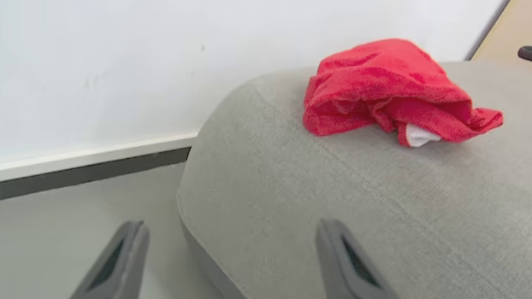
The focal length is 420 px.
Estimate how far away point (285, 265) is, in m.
0.473
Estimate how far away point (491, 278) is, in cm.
35.7
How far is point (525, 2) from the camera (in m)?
1.269
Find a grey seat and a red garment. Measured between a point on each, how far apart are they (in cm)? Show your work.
Grey seat: at (486, 232), depth ≈ 37.8 cm
Red garment: at (383, 84), depth ≈ 39.9 cm
Offset in the image plane ≈ 16.7 cm
Depth offset = 39.9 − 37.8 = 2.1 cm
Total distance = √(offset in the image plane² + depth offset²) = √(16.7² + 2.1²) = 16.8 cm
